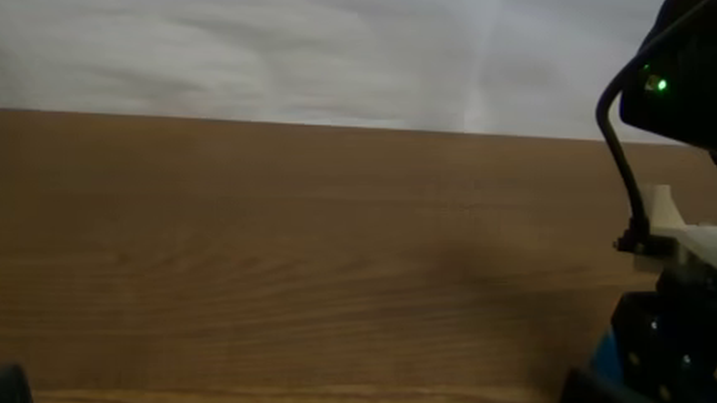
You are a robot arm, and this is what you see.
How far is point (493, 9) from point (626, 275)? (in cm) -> About 31.6 cm
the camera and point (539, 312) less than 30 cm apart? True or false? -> False
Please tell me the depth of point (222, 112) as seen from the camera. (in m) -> About 0.619 m
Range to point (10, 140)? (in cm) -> About 50.7 cm
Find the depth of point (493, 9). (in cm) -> About 61.3 cm
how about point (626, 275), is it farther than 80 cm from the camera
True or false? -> False
